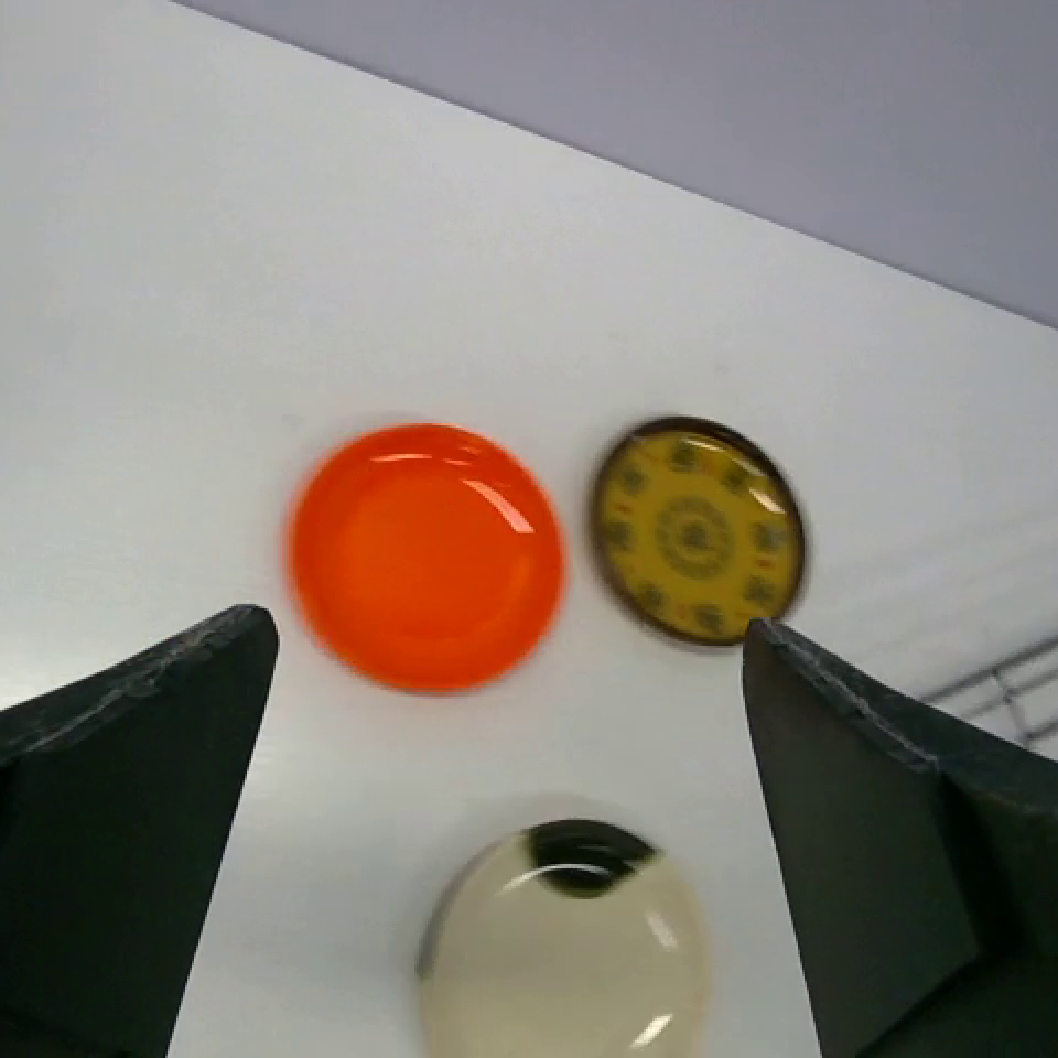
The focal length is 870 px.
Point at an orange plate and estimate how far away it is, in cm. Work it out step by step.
Position in the image: (422, 534)
Edges: (329, 459), (524, 654)
Size in the image = sqrt((524 - 329)^2 + (654 - 459)^2) = 276 px
Real size ≈ 15.1 cm
Depth = focal length * real size / size in the image = 870 * 15.1 / 276 = 47.6 cm
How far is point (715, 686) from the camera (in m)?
0.529
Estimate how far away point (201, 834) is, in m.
0.123
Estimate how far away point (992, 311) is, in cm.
72.3
